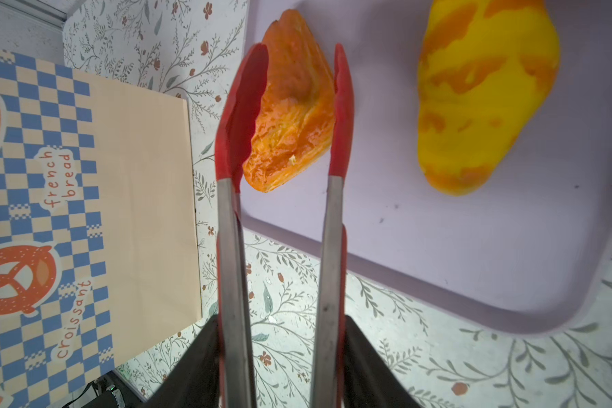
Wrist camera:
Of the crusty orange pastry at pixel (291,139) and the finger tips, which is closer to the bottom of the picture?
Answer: The finger tips
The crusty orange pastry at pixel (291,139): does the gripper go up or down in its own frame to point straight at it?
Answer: Up
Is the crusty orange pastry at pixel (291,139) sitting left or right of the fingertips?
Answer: Right
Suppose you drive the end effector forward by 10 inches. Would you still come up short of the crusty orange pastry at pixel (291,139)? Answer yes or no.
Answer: No
